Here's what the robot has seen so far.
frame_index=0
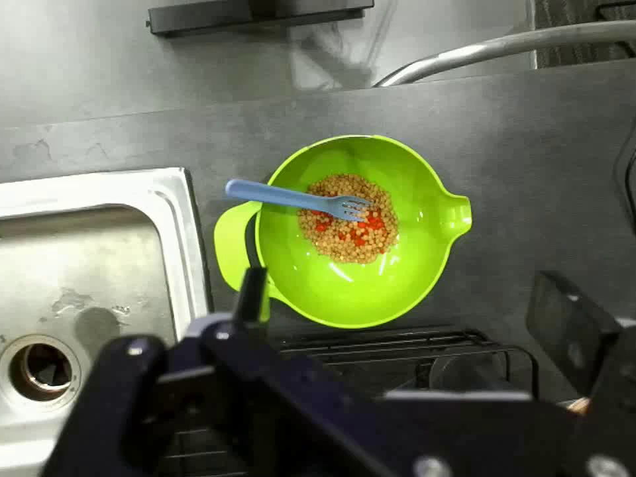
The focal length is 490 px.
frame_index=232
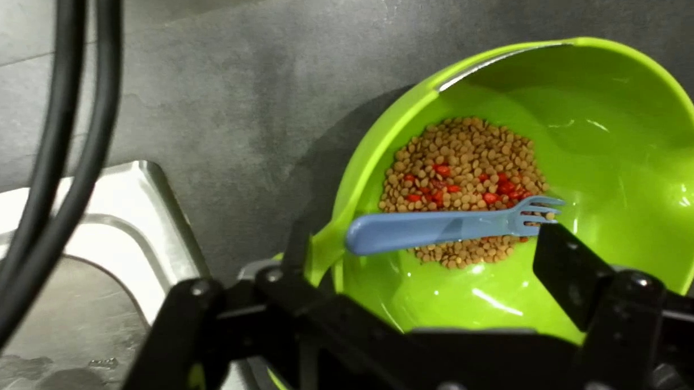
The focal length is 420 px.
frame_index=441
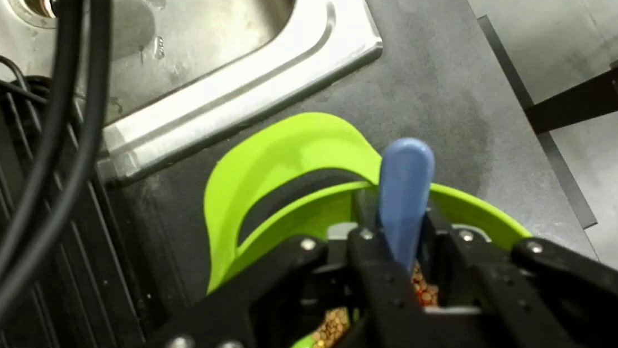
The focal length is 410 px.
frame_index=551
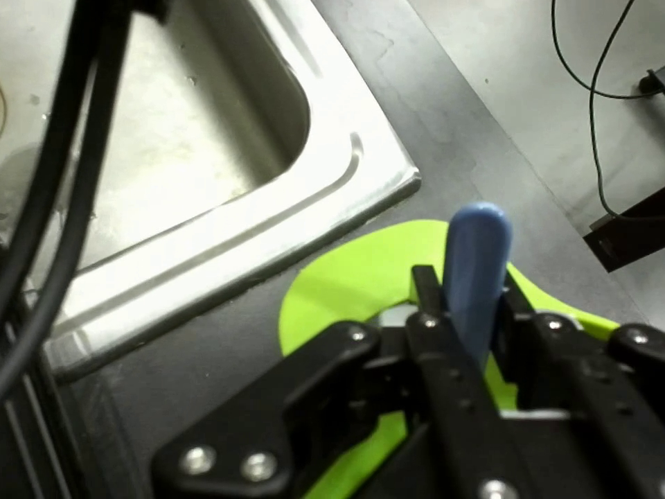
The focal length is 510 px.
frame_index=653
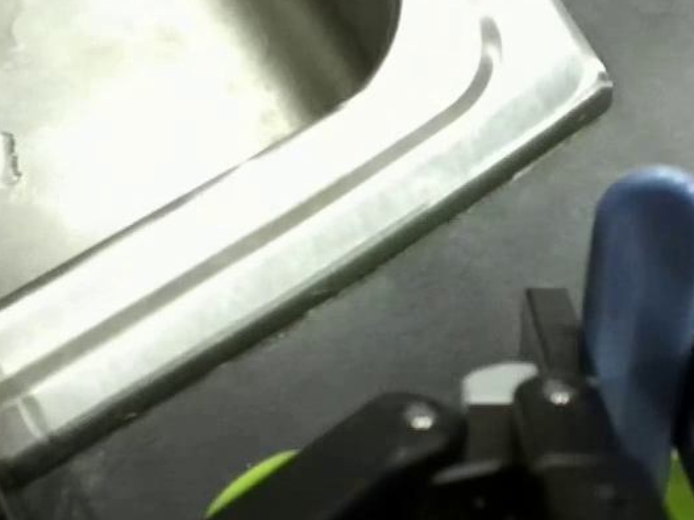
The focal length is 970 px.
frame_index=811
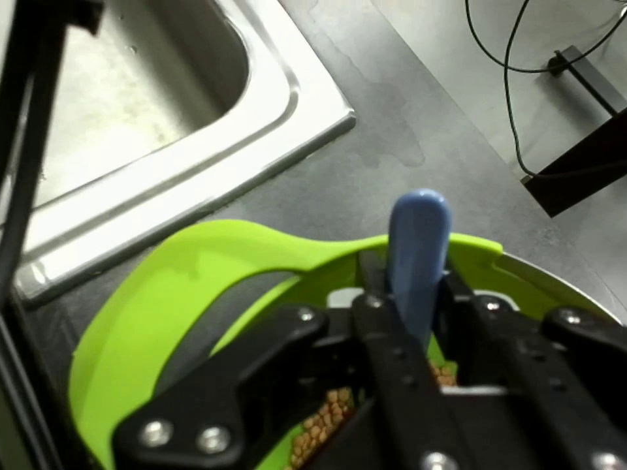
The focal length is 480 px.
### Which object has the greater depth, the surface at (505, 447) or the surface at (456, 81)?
The surface at (456, 81)

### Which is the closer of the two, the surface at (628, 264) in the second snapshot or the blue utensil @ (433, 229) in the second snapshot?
The blue utensil @ (433, 229) in the second snapshot

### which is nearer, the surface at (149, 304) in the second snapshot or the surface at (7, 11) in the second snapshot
The surface at (7, 11) in the second snapshot

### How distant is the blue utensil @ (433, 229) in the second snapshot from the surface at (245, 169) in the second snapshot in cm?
11.1 centimeters

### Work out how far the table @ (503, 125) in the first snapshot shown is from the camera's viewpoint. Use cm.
54.3 centimeters

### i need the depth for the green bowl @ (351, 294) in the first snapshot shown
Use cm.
52.5 centimeters

